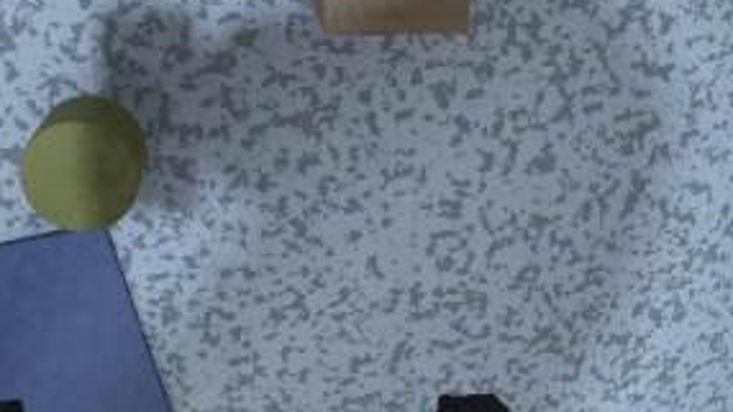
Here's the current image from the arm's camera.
Measured in 3D, the distance from the point at (101, 336) to the tile located at (21, 344) is 27 mm.
The distance from the camera to the tile located at (21, 344) comes out to 230 mm.
In this photo, of the cylinder located at (83, 165) and the point at (152, 349), the one closer to the camera is the cylinder located at (83, 165).
Looking at the point at (554, 369) and the point at (101, 336), what sits nearer the lens is the point at (101, 336).
The distance from the camera to the point at (557, 244) is 245 mm.
Relative to the camera, the point at (526, 236) sits at a depth of 242 mm.
